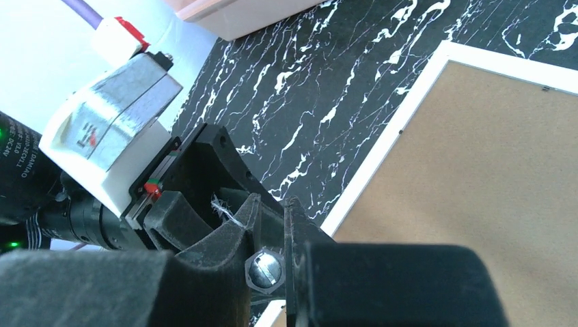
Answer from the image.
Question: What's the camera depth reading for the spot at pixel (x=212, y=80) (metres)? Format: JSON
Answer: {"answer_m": 0.622}

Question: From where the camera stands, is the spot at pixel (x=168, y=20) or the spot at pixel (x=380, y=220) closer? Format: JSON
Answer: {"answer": "spot at pixel (x=380, y=220)"}

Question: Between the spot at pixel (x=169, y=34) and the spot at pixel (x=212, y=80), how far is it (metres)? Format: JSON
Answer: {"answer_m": 0.135}

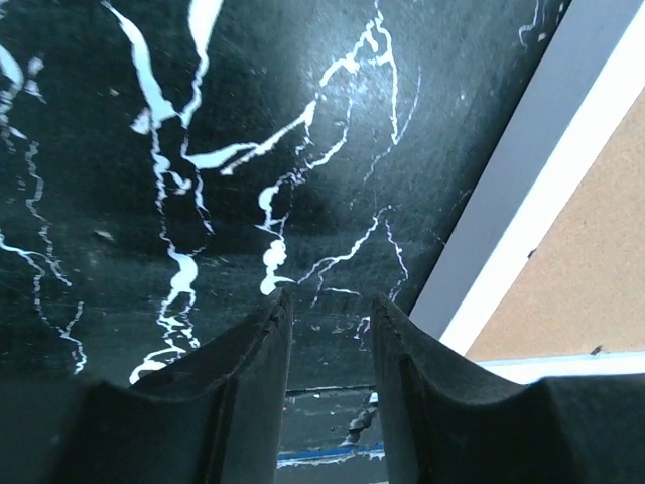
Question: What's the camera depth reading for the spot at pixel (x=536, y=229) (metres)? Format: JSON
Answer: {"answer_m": 0.157}

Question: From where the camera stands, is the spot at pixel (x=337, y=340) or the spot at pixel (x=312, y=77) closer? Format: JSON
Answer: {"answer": "spot at pixel (x=312, y=77)"}

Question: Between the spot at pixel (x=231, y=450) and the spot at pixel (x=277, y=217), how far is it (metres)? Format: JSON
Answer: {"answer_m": 0.099}

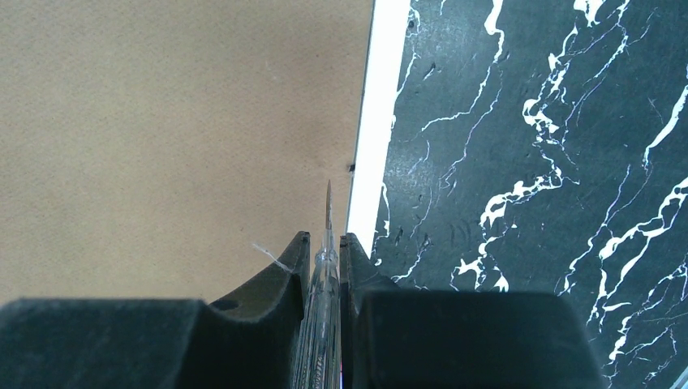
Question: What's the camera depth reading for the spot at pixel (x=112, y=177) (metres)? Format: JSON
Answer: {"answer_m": 0.214}

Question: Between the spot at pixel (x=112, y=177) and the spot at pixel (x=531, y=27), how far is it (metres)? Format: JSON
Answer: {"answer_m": 0.270}

